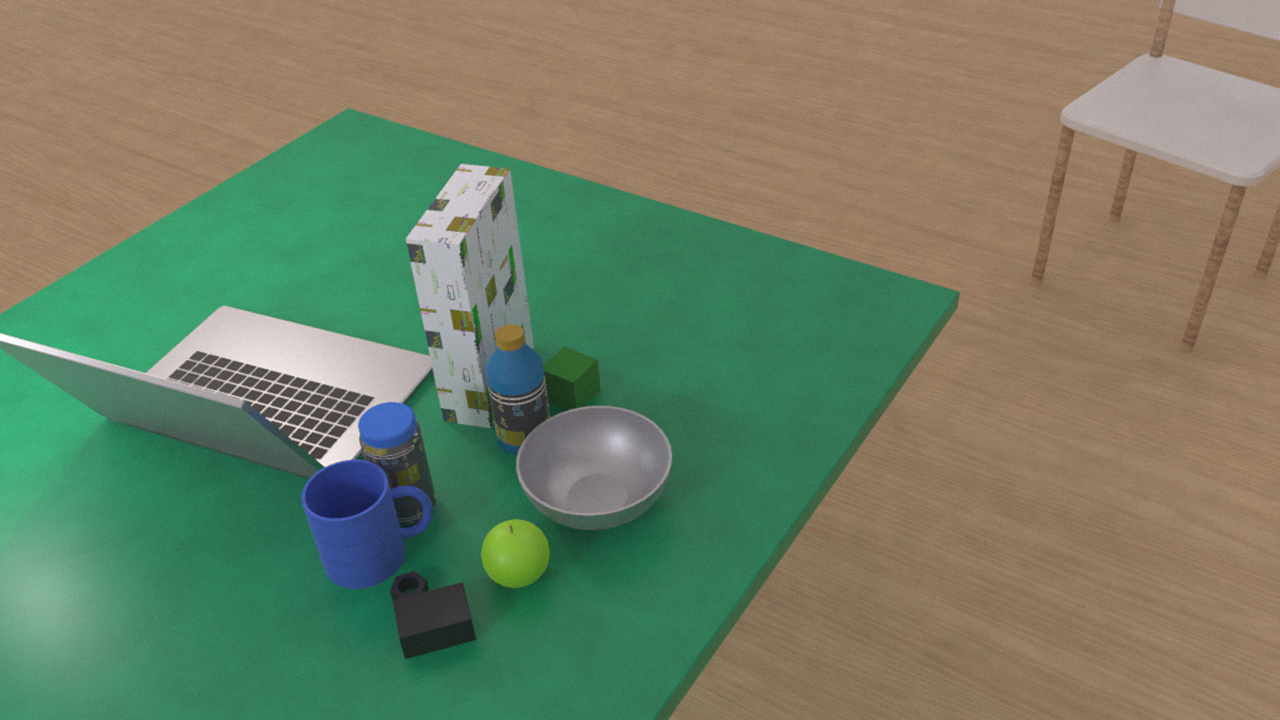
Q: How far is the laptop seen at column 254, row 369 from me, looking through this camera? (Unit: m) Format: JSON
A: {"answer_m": 1.42}
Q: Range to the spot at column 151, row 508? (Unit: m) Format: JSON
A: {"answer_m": 1.27}
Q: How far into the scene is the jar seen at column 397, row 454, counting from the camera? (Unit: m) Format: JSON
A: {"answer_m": 1.16}
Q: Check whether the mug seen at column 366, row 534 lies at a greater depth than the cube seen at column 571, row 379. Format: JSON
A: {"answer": false}
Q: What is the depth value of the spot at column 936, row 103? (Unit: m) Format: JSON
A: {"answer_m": 3.58}
